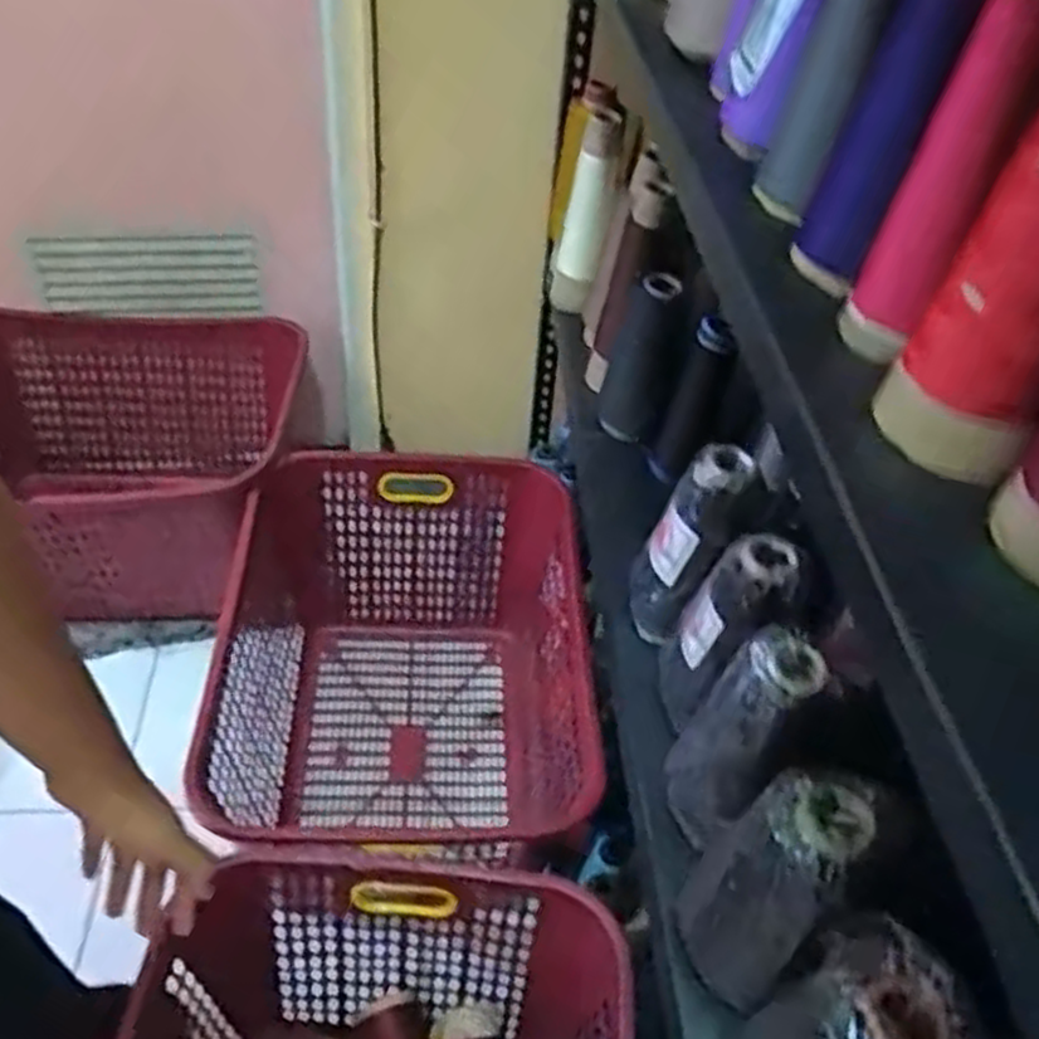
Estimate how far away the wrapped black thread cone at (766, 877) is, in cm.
57.6
